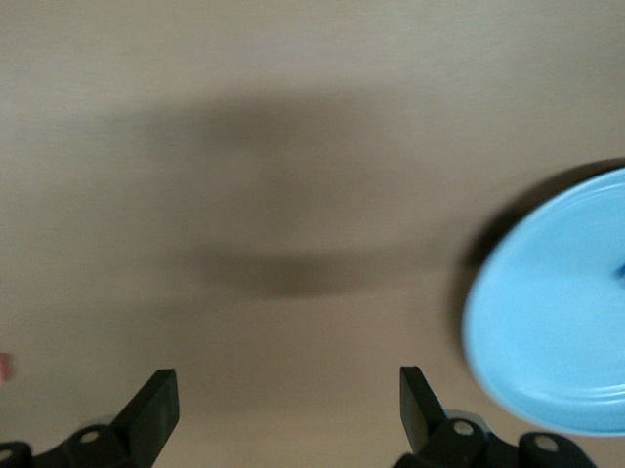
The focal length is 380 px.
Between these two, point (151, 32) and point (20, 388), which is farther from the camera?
point (20, 388)

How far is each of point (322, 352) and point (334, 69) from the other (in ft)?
0.654

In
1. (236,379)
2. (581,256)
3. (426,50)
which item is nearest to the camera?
(426,50)

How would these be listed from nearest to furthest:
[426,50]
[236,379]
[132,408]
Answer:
[132,408] → [426,50] → [236,379]

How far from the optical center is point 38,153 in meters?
0.247

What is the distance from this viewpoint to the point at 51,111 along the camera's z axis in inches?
9.29

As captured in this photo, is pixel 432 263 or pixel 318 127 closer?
pixel 318 127

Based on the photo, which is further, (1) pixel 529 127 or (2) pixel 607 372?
(2) pixel 607 372

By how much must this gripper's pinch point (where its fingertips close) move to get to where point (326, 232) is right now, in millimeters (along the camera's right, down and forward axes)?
(19, -62, 89)

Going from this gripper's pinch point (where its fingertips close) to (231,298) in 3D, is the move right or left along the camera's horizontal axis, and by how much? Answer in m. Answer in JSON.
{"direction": "left", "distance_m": 0.050}

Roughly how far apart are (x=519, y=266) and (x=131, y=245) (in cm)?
26.4

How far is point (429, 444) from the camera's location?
3.89 inches

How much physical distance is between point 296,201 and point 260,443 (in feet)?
0.742

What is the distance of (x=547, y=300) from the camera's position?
25.1 centimetres

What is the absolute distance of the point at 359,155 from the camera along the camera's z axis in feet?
0.762

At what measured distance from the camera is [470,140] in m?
0.223

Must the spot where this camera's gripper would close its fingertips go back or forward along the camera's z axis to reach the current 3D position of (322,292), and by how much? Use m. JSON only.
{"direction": "forward", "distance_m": 0.107}

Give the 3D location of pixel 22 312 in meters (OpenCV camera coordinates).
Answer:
(-0.232, 0.061, 0.297)

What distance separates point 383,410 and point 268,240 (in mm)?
172

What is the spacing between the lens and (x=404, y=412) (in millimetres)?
142

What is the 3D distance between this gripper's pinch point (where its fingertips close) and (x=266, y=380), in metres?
0.155

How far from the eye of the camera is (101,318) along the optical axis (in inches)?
11.56

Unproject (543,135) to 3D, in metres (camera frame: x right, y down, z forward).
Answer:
(0.133, -0.059, 0.219)

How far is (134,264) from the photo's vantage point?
0.273 m

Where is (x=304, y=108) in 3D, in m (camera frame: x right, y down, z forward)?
(-0.006, -0.075, 0.224)

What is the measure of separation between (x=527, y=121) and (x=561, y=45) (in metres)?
0.041

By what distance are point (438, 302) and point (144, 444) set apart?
20.5 cm
